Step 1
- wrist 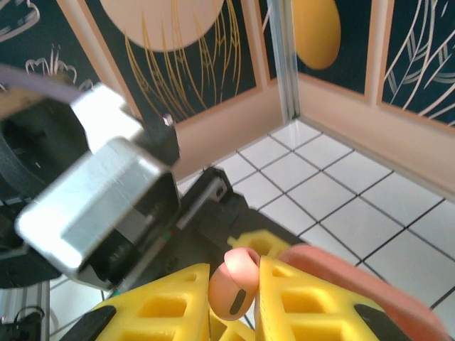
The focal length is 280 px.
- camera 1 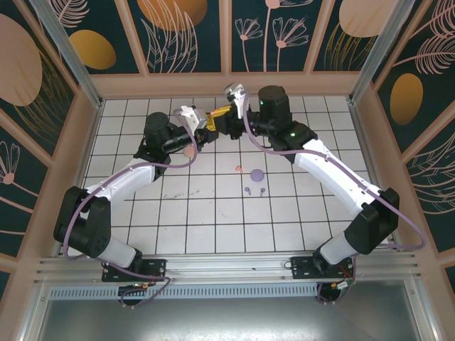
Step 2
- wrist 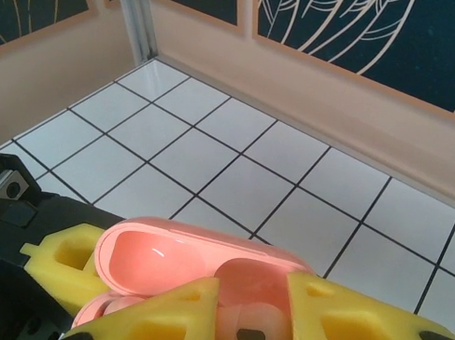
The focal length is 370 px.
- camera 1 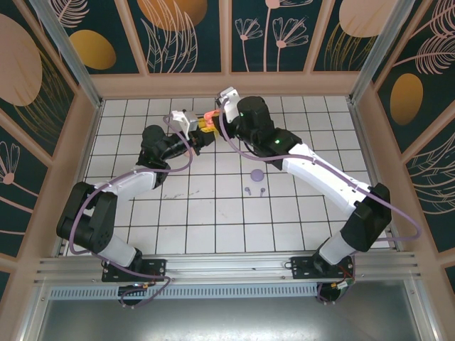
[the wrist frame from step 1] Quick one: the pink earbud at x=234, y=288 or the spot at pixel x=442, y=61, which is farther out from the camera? the spot at pixel x=442, y=61
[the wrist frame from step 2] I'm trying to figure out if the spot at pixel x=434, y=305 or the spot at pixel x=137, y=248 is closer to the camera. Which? the spot at pixel x=137, y=248
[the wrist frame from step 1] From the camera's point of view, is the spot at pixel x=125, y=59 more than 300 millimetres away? yes
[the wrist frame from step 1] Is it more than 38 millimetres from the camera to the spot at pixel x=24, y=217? yes
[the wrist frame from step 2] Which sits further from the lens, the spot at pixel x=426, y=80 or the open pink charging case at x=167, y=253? the spot at pixel x=426, y=80
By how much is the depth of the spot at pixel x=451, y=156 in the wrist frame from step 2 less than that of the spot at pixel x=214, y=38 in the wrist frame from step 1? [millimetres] 158 millimetres
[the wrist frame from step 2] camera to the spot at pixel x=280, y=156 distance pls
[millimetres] 555 millimetres
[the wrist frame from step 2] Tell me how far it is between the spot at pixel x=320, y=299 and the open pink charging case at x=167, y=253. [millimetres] 43 millimetres
